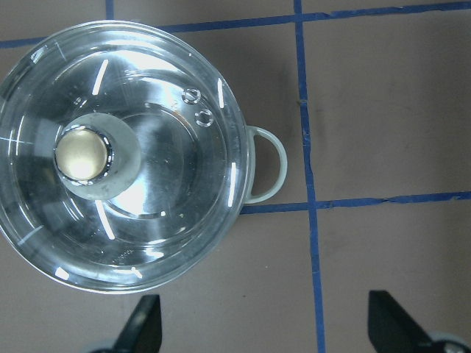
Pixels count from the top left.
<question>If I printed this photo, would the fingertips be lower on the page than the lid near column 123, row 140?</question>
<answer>yes</answer>
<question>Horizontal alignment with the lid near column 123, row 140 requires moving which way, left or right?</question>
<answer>left</answer>
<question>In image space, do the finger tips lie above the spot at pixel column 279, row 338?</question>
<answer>yes</answer>
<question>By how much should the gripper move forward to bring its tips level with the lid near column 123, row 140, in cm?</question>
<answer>roughly 11.5 centimetres</answer>
